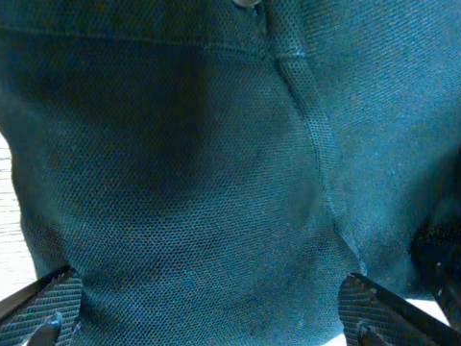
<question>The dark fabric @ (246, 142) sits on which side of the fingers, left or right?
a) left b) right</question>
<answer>b)</answer>
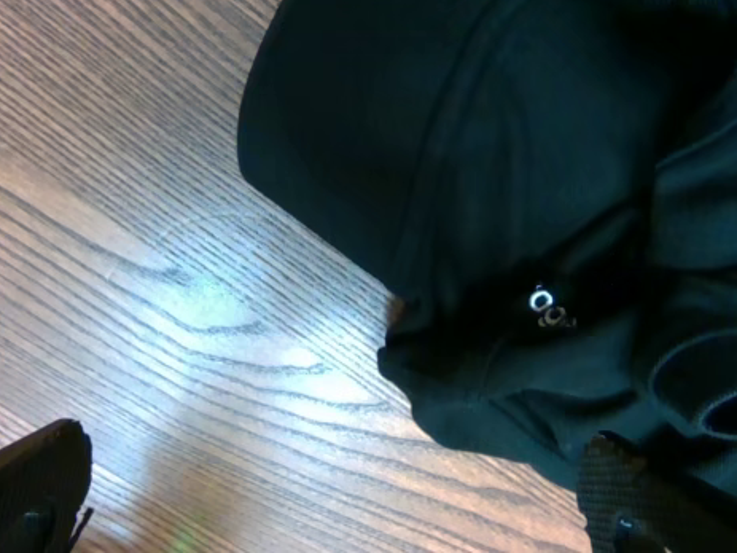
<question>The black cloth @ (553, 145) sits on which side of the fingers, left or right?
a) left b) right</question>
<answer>b)</answer>
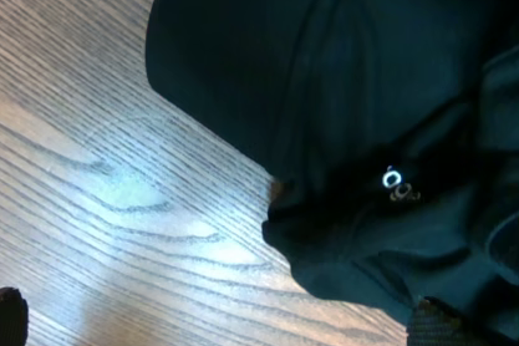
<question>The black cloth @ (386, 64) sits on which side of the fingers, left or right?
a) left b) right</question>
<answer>b)</answer>
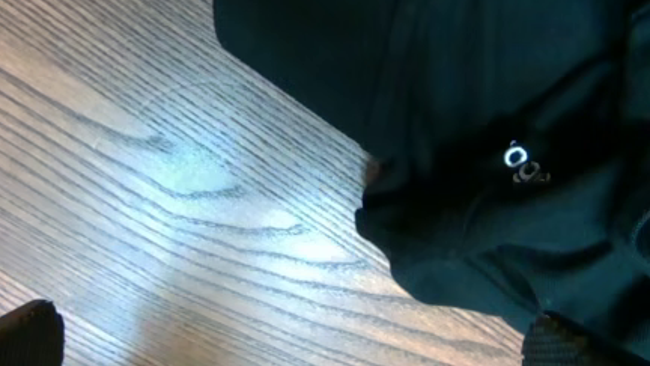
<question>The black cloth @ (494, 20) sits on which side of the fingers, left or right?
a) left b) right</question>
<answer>b)</answer>
